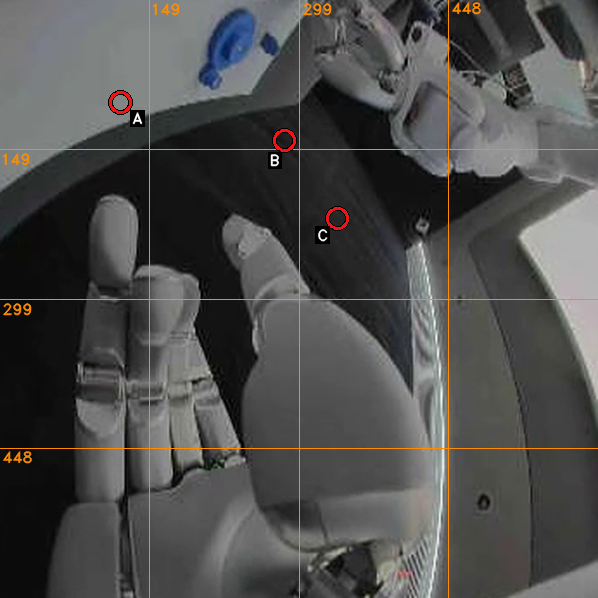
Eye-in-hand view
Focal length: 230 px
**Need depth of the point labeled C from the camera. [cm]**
Estimated at 155.5 centimetres.

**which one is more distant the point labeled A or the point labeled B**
Looks like the point labeled B.

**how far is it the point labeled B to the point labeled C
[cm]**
Around 52.7 centimetres.

